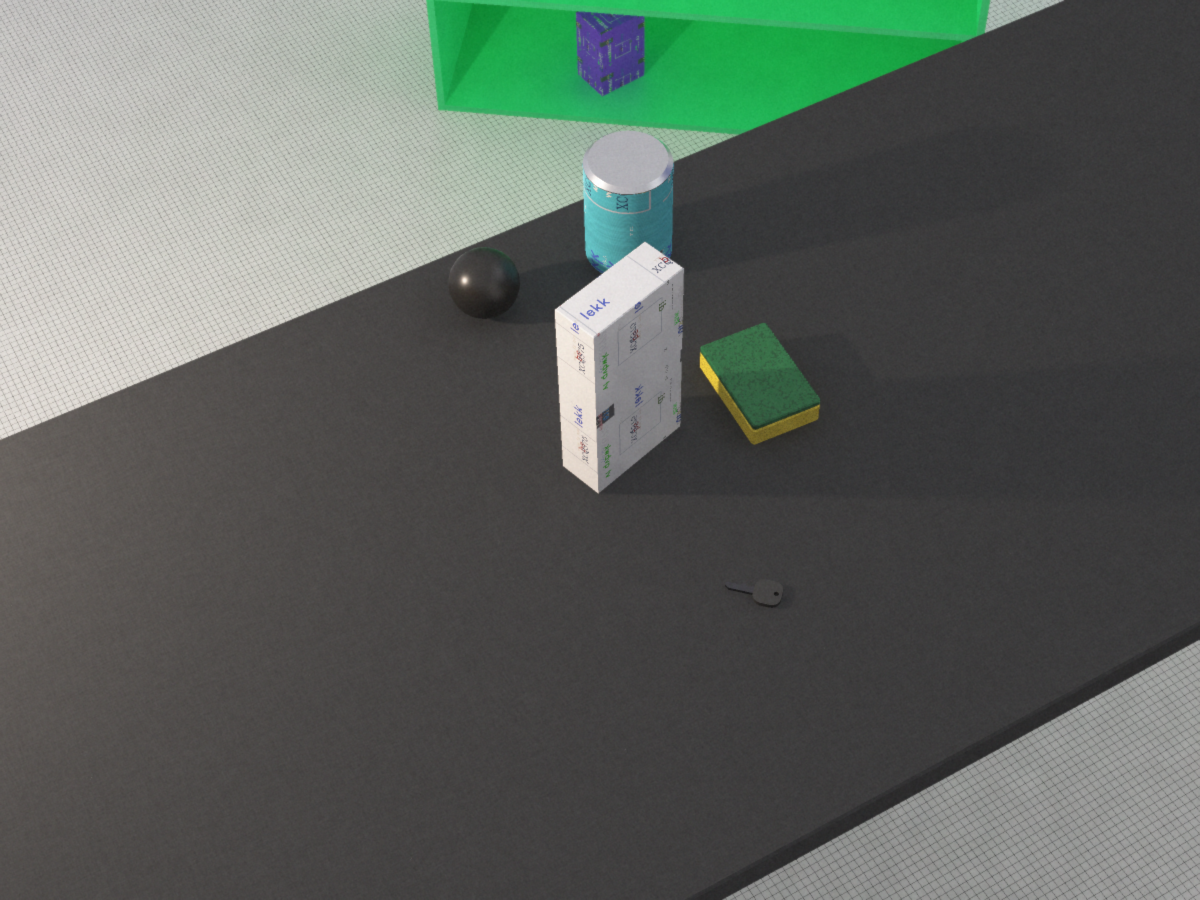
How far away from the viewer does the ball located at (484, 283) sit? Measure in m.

1.60 m.

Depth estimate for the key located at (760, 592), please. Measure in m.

1.46 m.

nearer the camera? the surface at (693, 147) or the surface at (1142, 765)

The surface at (1142, 765).

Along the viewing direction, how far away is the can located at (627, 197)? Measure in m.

1.58 m.

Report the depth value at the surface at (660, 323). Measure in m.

1.44 m.

